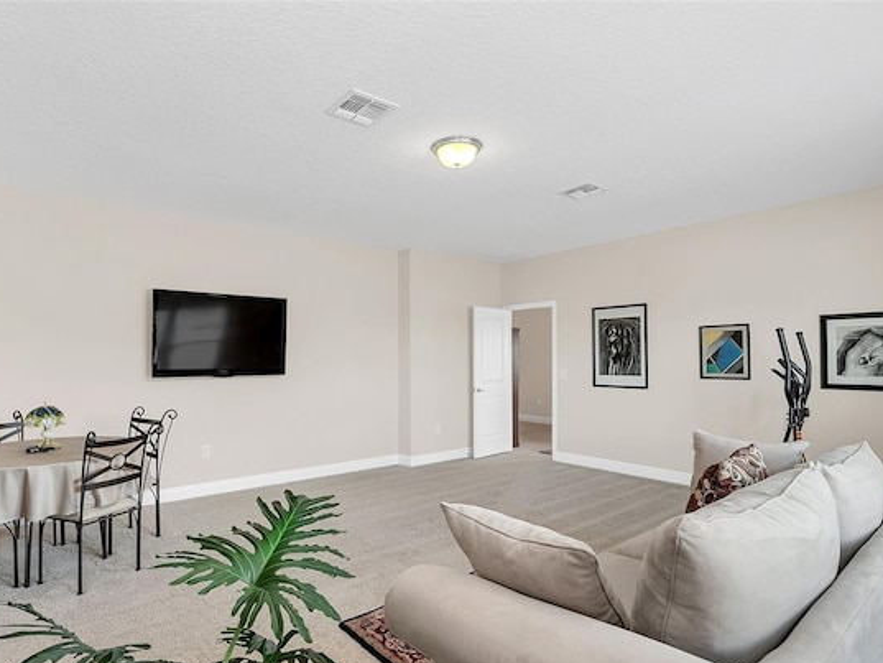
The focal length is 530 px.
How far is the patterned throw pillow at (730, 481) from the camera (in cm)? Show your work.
Endpoints: (686, 504), (766, 467)
Actual size ≈ 36.5 cm
Size in the image = √((766 − 686)² + (504 − 467)²) = 88 px
Depth = focal length × actual size ÷ size in the image = 530 × 36.5 ÷ 88 = 219.8 cm
